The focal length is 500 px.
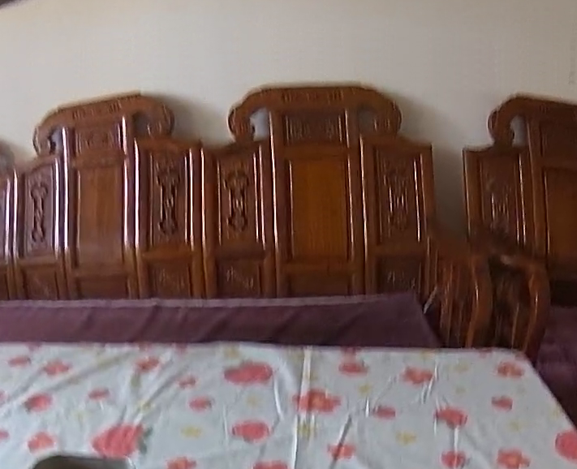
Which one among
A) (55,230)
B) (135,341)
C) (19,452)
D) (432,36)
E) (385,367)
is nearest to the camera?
(19,452)

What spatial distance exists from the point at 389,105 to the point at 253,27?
1.595ft

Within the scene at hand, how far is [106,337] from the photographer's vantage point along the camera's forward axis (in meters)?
1.220

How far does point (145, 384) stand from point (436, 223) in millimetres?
1017

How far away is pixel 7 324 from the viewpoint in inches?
53.02

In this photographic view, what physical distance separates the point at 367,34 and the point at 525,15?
0.547 meters

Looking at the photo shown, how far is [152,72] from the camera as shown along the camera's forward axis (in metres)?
1.571

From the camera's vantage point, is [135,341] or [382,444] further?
[135,341]

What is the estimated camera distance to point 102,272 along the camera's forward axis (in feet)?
5.121

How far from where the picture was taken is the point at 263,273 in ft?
4.946

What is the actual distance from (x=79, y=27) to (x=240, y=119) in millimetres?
683

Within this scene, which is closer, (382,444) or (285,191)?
(382,444)

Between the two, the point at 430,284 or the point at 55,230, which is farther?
the point at 55,230

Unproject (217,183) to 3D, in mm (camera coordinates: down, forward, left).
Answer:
(-160, 1539, 216)

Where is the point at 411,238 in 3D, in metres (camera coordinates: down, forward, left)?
(0.000, 1.469, -0.367)

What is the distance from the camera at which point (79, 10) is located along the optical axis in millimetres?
1547

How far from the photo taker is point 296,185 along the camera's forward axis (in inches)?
59.54

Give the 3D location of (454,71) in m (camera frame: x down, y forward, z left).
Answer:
(-0.534, 1.478, -0.531)

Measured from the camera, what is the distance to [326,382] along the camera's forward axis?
2.428 feet

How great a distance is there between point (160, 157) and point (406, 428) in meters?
1.211

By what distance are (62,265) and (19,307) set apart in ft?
0.674

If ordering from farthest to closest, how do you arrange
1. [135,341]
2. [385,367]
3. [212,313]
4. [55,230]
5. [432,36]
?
[55,230] > [432,36] > [212,313] > [135,341] > [385,367]

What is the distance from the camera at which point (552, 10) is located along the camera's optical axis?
1.398m
